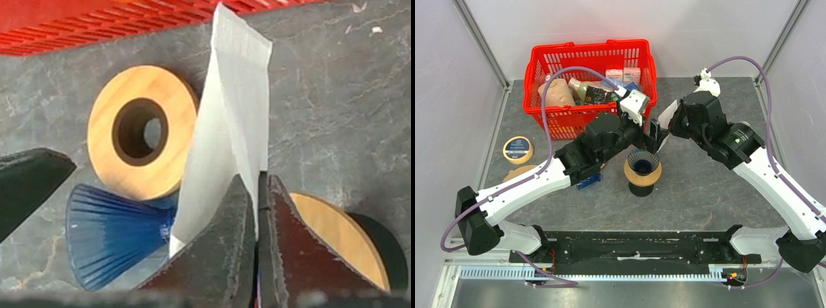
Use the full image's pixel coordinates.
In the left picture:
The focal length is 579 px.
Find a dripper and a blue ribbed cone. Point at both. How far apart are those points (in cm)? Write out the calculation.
Dripper: pixel (343, 235), depth ≈ 30.6 cm
Blue ribbed cone: pixel (115, 235), depth ≈ 47.8 cm
Offset in the image plane ≈ 16.9 cm
Depth offset = 47.8 - 30.6 = 17.2 cm
Distance = √(offset in the image plane² + depth offset²) = √(16.9² + 17.2²) = 24.1 cm
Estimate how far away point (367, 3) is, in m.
0.464
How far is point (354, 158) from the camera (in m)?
0.456
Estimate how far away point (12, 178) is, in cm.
16.1
